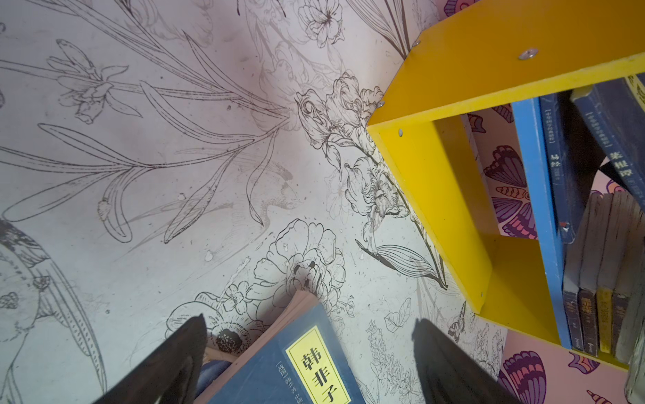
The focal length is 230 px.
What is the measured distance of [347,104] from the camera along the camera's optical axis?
10.21 inches

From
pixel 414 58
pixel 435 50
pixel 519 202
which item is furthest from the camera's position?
pixel 519 202

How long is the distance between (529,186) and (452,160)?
0.632 feet

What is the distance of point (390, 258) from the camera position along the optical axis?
0.323 metres

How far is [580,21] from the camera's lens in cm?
17.7

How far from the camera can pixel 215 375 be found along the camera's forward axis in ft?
0.525

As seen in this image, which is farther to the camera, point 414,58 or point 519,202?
point 519,202

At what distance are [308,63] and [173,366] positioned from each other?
23.2 cm

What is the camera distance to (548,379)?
66.1cm

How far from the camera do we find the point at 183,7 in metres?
0.153

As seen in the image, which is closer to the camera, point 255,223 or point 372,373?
point 255,223

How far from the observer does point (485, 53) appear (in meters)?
0.223

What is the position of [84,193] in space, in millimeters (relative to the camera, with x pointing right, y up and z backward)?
(-134, 4, -123)

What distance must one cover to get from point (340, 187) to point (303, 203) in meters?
0.052

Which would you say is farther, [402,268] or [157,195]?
[402,268]

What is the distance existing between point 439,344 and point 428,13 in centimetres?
45.2

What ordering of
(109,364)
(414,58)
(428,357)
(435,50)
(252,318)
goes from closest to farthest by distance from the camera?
(428,357)
(109,364)
(252,318)
(435,50)
(414,58)

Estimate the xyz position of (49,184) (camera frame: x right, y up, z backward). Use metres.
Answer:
(-0.144, 0.008, -0.114)

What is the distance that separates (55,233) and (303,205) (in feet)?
0.539

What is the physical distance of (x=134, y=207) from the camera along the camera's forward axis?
0.138 metres

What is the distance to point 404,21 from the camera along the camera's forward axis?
33.0 centimetres

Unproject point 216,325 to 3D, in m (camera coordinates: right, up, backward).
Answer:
(-0.080, -0.087, -0.174)

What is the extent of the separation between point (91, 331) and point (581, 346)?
25.00 inches
